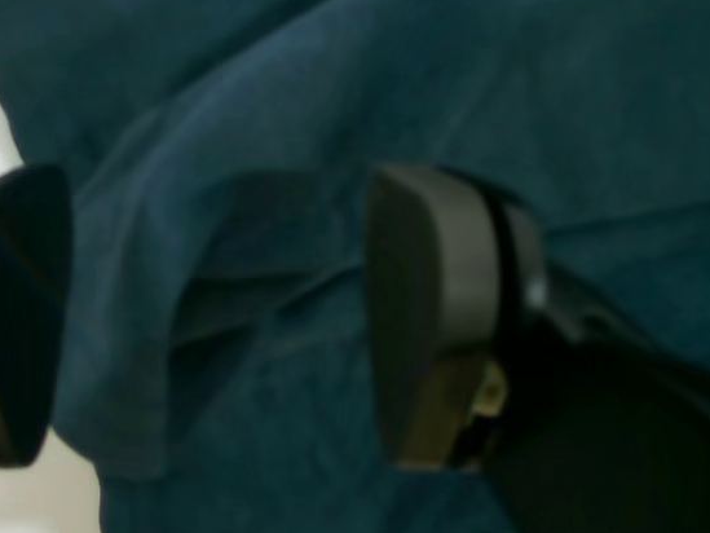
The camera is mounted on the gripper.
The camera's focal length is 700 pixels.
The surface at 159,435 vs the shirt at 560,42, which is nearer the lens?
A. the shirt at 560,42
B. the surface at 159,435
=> A
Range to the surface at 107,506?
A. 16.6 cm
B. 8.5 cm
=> A
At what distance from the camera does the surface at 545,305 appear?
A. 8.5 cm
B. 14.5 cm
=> A
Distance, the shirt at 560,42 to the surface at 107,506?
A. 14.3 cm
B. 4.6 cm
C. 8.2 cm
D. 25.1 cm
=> A
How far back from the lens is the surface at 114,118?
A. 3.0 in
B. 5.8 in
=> B
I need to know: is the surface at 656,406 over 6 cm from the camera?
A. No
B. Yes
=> B
